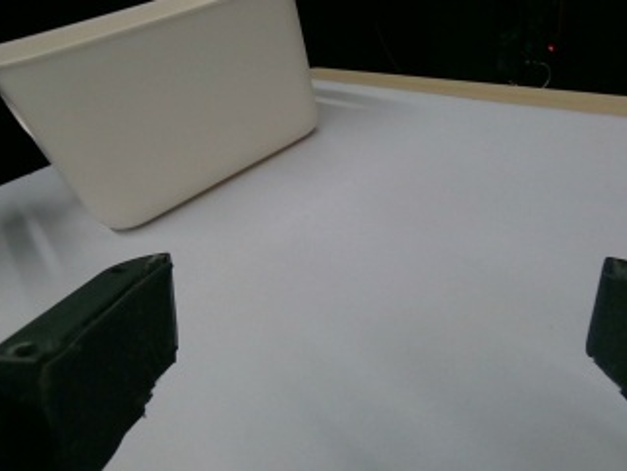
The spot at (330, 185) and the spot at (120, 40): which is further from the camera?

spot at (330, 185)

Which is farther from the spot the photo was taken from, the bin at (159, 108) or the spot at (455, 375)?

bin at (159, 108)

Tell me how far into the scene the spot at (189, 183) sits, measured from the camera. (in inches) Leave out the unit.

15.1

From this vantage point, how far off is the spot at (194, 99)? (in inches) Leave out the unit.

14.1

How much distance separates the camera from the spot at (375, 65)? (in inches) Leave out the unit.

62.2

